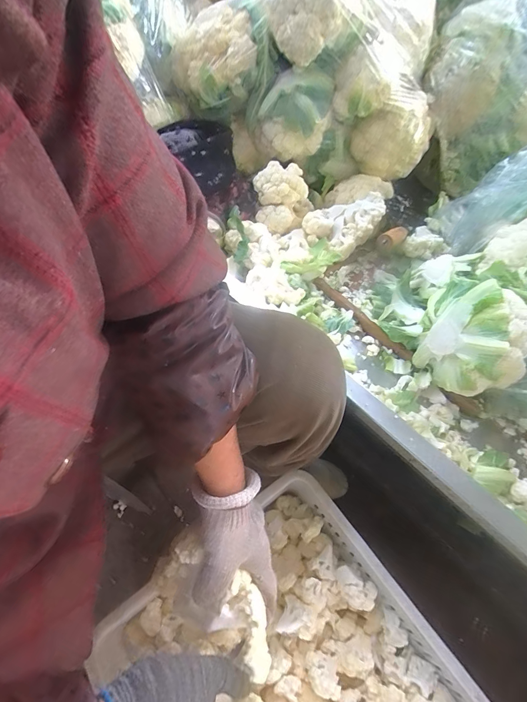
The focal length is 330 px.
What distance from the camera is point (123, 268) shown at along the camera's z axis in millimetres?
222

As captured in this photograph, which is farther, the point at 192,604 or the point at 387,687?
the point at 387,687

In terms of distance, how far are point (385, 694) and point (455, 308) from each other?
499mm

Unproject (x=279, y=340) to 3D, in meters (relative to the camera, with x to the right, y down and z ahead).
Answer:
(0.017, -0.011, 0.357)

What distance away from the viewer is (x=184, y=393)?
0.287 meters

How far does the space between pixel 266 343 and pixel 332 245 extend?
345mm

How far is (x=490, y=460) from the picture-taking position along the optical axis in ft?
1.442

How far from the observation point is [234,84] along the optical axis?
0.555 meters

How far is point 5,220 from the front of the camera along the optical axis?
128 millimetres

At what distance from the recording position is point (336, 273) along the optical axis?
62.0cm

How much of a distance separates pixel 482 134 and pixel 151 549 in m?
0.944

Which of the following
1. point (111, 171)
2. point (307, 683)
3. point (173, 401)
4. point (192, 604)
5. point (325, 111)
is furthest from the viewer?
point (325, 111)

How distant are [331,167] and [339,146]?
0.127 feet

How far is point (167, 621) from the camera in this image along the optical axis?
461mm

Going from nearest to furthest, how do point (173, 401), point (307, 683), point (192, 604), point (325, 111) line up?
1. point (173, 401)
2. point (192, 604)
3. point (307, 683)
4. point (325, 111)

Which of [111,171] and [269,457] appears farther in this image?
[269,457]

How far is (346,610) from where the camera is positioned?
47.8 cm

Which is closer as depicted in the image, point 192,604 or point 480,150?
point 192,604

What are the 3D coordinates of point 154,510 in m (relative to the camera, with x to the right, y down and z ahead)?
(-0.226, 0.332, 0.698)

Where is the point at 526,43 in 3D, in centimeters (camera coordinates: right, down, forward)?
(27.7, -32.4, 35.2)

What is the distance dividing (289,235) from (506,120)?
0.362m

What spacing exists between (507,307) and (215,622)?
1.551ft

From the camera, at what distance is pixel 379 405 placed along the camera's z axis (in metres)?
0.443
